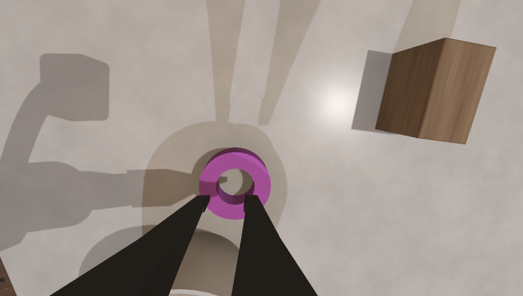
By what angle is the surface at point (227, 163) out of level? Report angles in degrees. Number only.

0

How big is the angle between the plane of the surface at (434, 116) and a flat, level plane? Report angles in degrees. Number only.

0

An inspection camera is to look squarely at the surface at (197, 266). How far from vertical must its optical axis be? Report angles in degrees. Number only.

85

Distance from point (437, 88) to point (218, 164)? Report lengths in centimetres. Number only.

16.6

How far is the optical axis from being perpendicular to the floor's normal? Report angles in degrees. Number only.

77

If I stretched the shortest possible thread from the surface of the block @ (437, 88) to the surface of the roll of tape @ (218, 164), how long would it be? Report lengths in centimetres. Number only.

10.7

